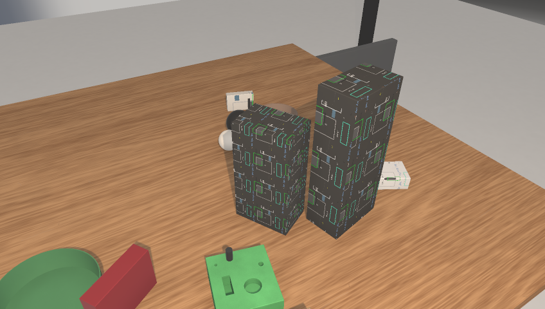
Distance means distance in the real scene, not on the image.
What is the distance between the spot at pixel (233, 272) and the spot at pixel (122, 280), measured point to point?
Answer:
5 inches.
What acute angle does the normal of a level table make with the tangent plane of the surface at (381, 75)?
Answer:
90 degrees.
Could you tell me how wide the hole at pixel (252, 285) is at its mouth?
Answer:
1 inch.
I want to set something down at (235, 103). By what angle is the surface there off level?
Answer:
90 degrees.
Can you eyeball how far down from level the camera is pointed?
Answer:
36 degrees.
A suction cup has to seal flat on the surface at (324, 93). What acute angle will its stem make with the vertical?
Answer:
90 degrees.
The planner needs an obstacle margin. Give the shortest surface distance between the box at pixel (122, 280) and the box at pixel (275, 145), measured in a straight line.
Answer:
7 inches.
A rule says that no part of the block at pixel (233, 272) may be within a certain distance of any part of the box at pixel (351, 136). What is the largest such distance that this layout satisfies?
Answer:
4 inches.
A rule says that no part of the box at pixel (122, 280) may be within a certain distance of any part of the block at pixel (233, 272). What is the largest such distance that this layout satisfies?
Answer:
3 inches.
